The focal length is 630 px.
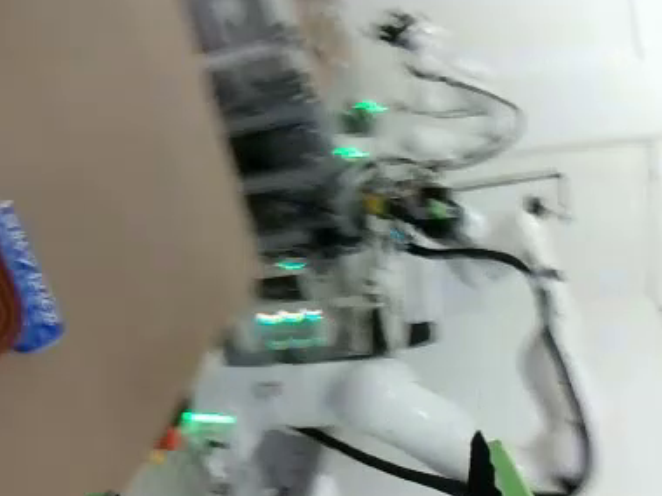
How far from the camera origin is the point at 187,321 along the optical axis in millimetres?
849

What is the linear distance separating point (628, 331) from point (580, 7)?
2120mm

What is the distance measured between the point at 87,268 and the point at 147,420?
0.659 feet

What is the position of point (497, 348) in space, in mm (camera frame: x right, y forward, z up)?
(1026, 3754, -601)

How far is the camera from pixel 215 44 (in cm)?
337.8

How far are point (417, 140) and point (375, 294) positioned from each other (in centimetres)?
88.2

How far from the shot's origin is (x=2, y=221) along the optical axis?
0.473 metres

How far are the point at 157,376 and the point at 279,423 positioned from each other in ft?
1.111

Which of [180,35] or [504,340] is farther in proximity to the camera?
[504,340]

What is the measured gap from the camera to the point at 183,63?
37.12 inches

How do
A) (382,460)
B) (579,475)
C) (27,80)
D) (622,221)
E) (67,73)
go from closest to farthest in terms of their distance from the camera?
(27,80) → (67,73) → (579,475) → (382,460) → (622,221)

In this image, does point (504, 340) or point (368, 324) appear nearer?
point (368, 324)

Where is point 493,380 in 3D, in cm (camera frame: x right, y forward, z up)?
(95.3, 352.8, -74.8)

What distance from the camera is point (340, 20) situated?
9.705 ft

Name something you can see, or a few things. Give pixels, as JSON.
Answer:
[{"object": "blue can", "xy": [25, 274]}]

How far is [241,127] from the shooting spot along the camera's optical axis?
8.764 feet

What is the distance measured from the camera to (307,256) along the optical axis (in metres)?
2.975

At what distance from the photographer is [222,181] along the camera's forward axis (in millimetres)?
1030
